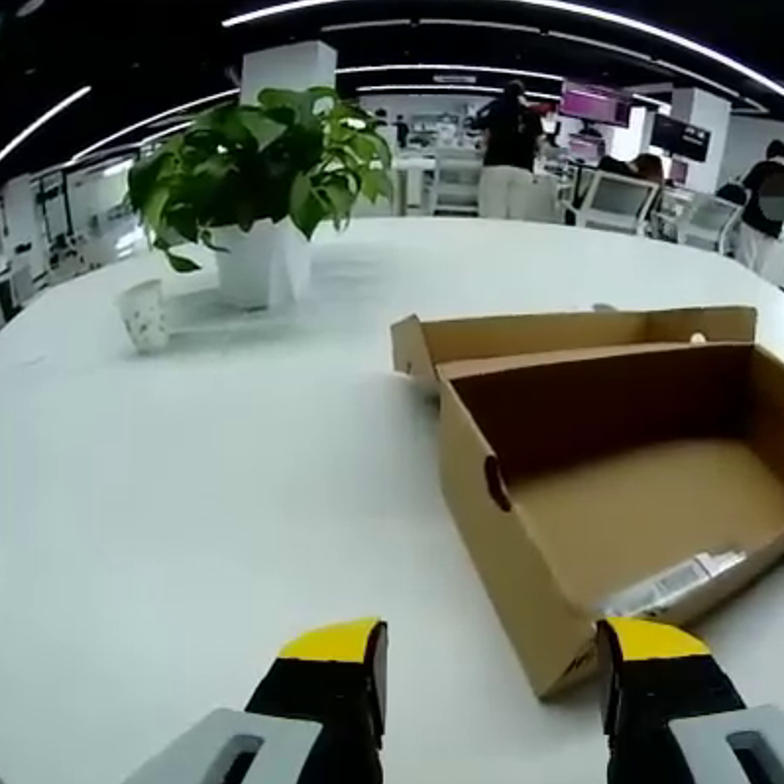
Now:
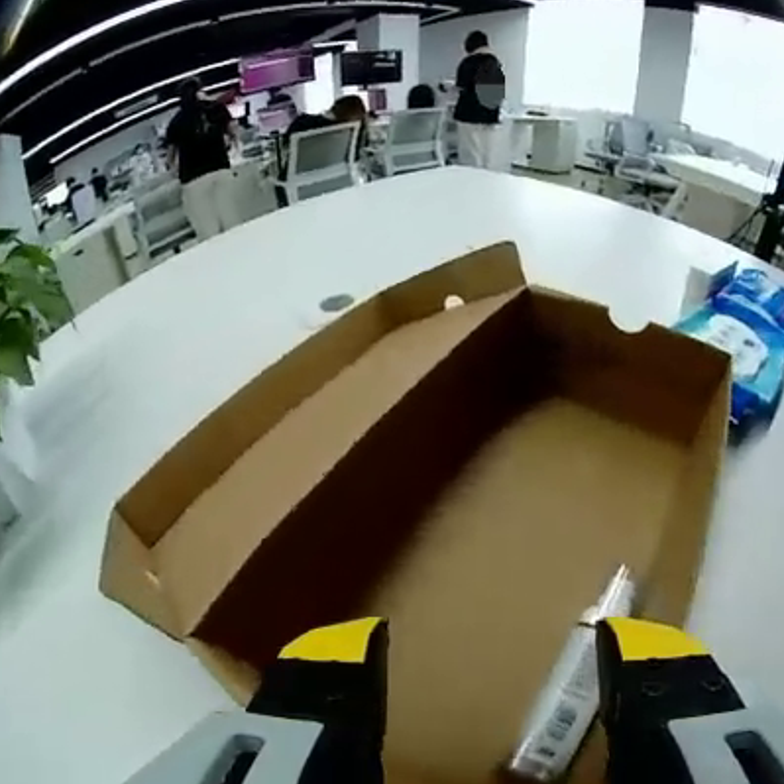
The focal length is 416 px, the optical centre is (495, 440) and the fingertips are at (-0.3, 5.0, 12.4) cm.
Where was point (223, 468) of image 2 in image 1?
[484, 356]
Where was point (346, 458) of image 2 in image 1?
[583, 363]
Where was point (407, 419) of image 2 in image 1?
[632, 380]
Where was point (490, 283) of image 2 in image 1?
[728, 334]
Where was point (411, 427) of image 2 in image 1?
[632, 389]
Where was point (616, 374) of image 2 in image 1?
out of view
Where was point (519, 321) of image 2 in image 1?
[739, 367]
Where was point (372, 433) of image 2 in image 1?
[606, 362]
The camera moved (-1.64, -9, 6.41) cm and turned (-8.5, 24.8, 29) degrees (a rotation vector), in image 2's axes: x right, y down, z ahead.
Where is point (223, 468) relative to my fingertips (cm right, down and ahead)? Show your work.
In image 1: (484, 356)
Lens distortion: significant, but it mostly cancels in the depth
With the camera's turn undone = (484, 356) rotated by (8.5, -24.8, -29) degrees = (225, 344)
Parallax in y = 344 - 468 = -124 px
Pixels from centre = 344 - 440 = -96 px
Depth = (focal length · move down - pixels from centre · move ahead) / parallax = (416 · (-9) - (-96) · 6.41) / (-124) = (-3744 - (-615.36)) / (-124) = -3128.64 / (-124) = 25.2 cm
Right of the camera ≈ -19.7 cm
Down from the camera ≈ 2.0 cm
From the fingertips = (right, down, depth) - fingertips = (-19.7, 2.0, 25.2) - (-0.3, 5.0, 12.4) = (-19.4, -3.0, 12.8) cm
Between the fingers? no
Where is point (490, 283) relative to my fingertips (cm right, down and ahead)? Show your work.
In image 1: (728, 334)
Lens distortion: too large to triangulate
Depth by eye ≈ 30.0 cm
Right of the camera ≈ -0.4 cm
Down from the camera ≈ -11.9 cm
From the fingertips = (right, down, depth) - fingertips = (-0.4, -11.9, 30.0) - (-0.3, 5.0, 12.4) = (-0.1, -16.9, 17.6) cm
Between the fingers? no
